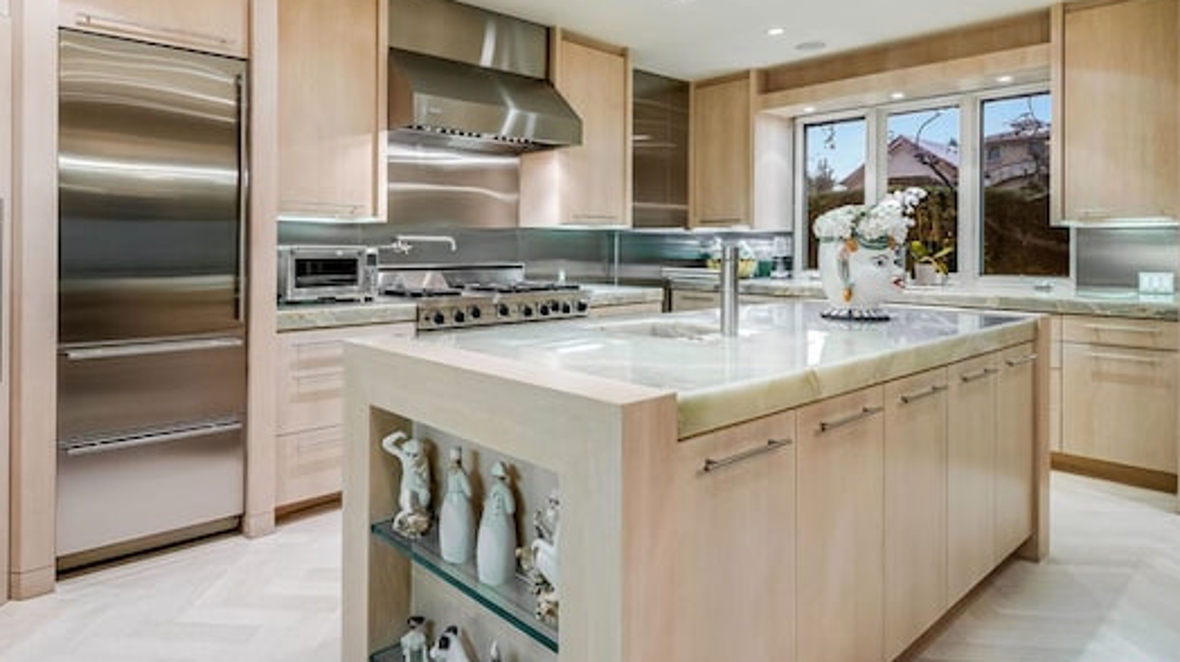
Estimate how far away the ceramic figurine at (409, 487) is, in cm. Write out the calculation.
Opposite edges: (403, 431), (417, 538)
Real size ≈ 26.0 cm
Apparent size = sqrt((417 - 403)^2 + (538 - 431)^2) = 108 px
Focal length ≈ 730 px
Depth = focal length * real size / apparent size = 730 * 26.0 / 108 = 175.7 cm
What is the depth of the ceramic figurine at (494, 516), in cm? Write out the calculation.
Opposite edges: (503, 462), (493, 586)
Real size ≈ 26.2 cm
Apparent size = sqrt((503 - 493)^2 + (586 - 462)^2) = 124 px
Depth = focal length * real size / apparent size = 730 * 26.2 / 124 = 154.2 cm
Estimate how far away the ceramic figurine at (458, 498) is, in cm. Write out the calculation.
Opposite edges: (457, 445), (457, 565)
Real size ≈ 26.6 cm
Apparent size = 565 - 445 = 120 px
Depth = focal length * real size / apparent size = 730 * 26.6 / 120 = 161.8 cm
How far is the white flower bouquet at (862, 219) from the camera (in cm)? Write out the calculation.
Opposite edges: (812, 228), (926, 194)
Real size ≈ 39.5 cm
Apparent size = sqrt((926 - 812)^2 + (228 - 194)^2) = 119 px
Depth = focal length * real size / apparent size = 730 * 39.5 / 119 = 242.3 cm
